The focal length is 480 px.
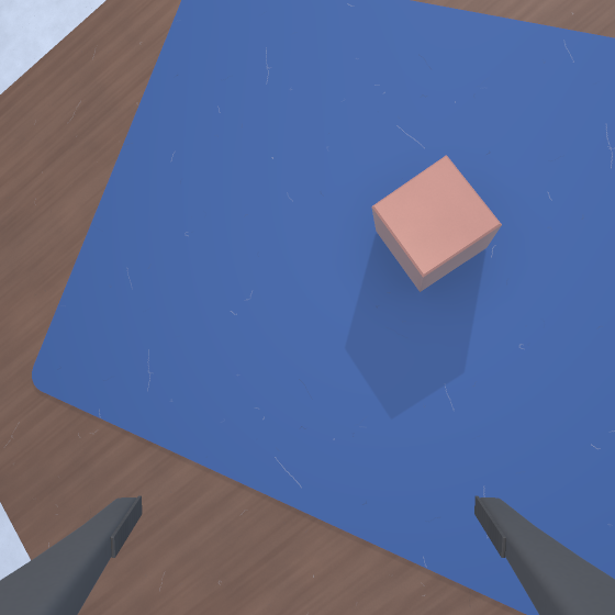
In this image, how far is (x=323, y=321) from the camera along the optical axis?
30.4cm

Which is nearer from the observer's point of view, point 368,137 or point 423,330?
point 423,330

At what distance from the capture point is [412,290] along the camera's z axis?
0.296 meters

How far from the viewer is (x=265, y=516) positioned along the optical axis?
297mm

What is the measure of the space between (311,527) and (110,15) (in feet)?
1.315

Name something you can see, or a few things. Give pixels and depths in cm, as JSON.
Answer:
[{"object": "cube", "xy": [434, 223], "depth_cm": 25.1}]

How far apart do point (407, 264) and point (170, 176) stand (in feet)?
0.600

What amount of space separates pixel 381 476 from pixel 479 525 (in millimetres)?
60

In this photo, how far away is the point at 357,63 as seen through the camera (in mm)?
324

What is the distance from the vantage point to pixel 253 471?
0.984ft

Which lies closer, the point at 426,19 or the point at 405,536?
the point at 405,536

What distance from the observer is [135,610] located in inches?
11.99

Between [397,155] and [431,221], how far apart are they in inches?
3.12

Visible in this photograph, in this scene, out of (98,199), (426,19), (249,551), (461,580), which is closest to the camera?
(461,580)

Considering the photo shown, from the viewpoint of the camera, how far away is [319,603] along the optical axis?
284 millimetres

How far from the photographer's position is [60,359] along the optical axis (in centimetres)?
33.7

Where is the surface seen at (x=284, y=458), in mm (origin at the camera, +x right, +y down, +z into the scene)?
(-14, 94, 297)

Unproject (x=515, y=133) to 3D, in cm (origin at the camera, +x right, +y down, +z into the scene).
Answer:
(12.9, -10.8, 29.7)
